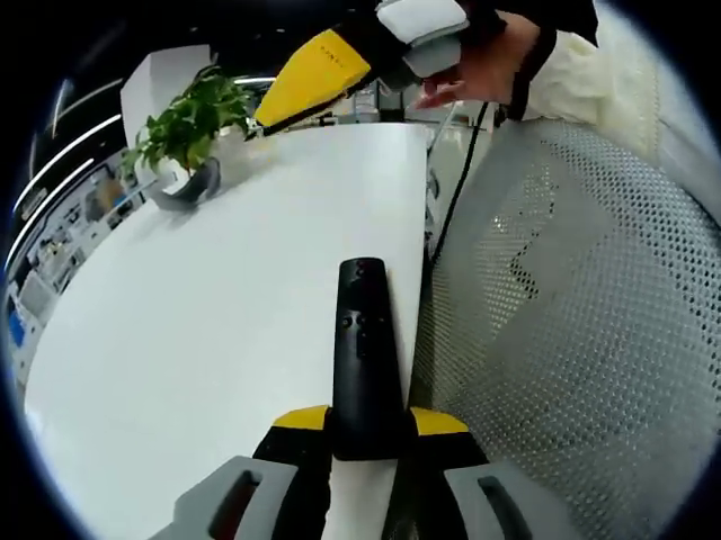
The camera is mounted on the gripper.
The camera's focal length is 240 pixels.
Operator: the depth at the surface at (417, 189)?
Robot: 13.4 inches
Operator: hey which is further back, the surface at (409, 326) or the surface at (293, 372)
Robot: The surface at (409, 326)
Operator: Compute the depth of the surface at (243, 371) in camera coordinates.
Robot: 5.7 inches
